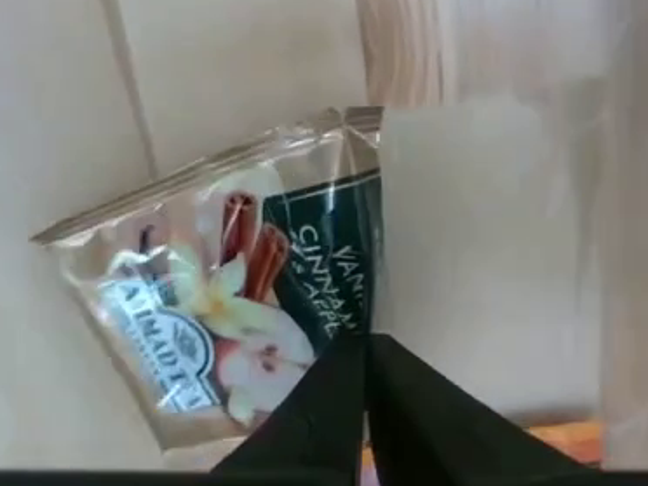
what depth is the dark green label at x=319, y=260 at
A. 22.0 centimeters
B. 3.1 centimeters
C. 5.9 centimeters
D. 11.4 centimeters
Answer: D. 11.4 centimeters
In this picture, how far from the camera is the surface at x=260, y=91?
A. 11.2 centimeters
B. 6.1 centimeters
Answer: A. 11.2 centimeters
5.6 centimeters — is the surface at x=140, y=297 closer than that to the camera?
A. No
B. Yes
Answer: A. No
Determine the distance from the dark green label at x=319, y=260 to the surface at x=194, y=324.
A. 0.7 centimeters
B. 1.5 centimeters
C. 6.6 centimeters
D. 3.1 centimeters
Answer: D. 3.1 centimeters
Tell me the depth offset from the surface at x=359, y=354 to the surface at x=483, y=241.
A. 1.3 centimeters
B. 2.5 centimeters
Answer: B. 2.5 centimeters
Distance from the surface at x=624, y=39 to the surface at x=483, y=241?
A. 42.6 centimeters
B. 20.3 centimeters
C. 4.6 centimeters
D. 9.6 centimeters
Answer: C. 4.6 centimeters
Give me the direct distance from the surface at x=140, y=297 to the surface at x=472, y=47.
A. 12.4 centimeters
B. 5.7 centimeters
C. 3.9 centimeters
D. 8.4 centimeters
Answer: D. 8.4 centimeters
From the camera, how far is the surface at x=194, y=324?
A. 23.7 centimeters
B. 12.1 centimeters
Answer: B. 12.1 centimeters
